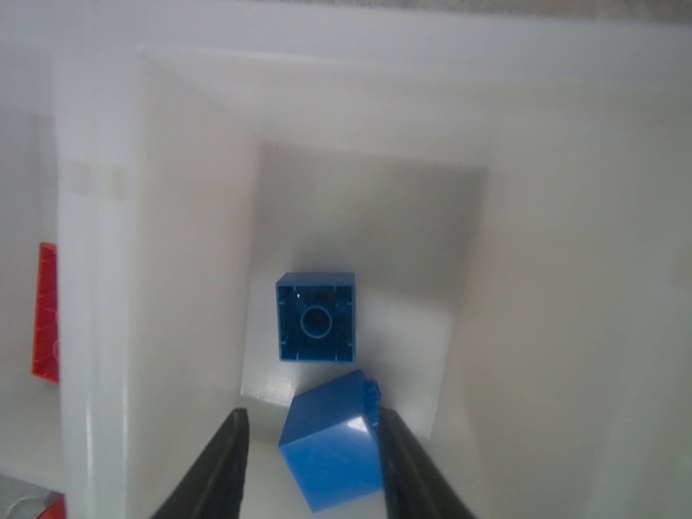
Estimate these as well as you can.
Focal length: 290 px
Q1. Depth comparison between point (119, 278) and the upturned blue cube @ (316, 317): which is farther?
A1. The upturned blue cube @ (316, 317).

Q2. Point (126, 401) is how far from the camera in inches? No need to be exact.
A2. 3in.

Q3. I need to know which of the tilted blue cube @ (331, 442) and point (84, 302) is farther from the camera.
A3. The tilted blue cube @ (331, 442).

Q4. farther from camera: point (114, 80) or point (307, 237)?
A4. Point (307, 237).

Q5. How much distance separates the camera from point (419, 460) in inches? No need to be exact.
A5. 3in.

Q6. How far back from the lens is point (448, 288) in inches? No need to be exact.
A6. 5in.

